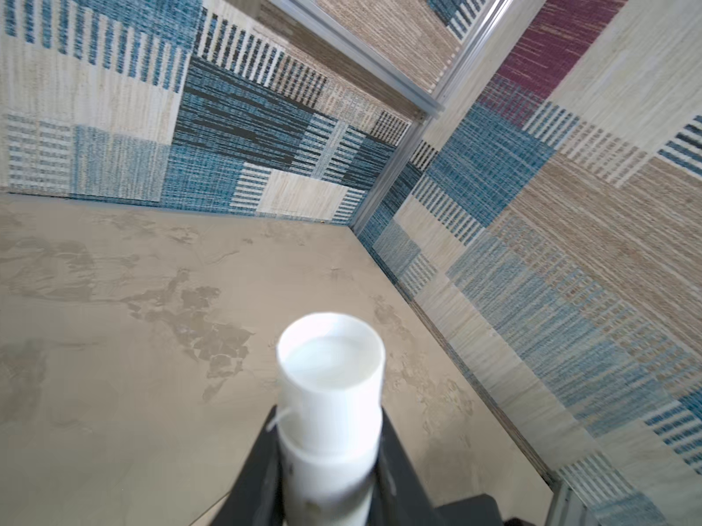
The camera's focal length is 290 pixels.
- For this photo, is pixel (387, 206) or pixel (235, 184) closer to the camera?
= pixel (235, 184)
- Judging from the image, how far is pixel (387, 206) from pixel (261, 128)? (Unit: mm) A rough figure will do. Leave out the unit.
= 441
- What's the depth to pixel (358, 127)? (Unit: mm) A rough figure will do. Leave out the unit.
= 706
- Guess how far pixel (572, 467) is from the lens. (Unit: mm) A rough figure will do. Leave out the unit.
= 621
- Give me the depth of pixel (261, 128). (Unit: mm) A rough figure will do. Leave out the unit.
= 567
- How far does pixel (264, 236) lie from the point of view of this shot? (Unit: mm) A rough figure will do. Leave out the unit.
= 631
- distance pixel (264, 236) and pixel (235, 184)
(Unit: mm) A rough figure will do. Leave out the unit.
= 119
